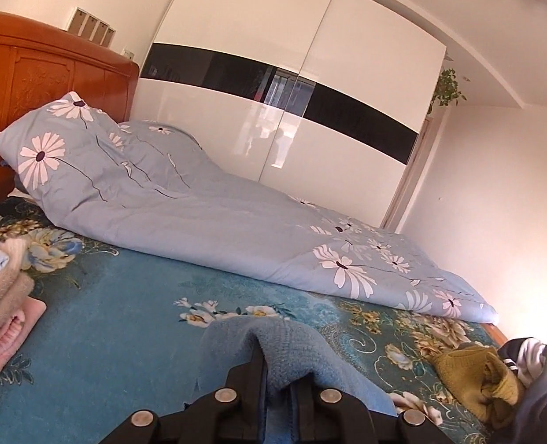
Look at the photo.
Prompt: The point at 379,180 is how far from the camera?
A: 1361 millimetres
B: 610 millimetres
C: 911 millimetres
D: 2034 millimetres
Response: D

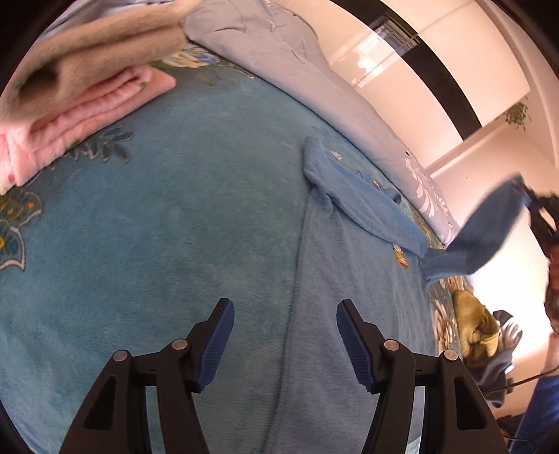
Prompt: The point at 176,296 is how far from the camera?
A: 63 millimetres
B: 122 millimetres
C: 17 millimetres
D: 33 millimetres
Response: B

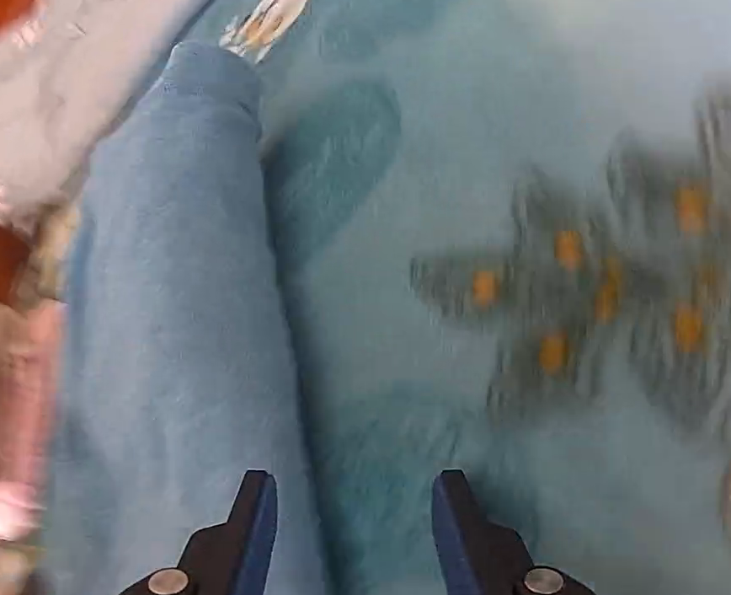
Prompt: The point at 514,167 is how far from the camera?
A: 277 millimetres
B: 143 millimetres
Response: B

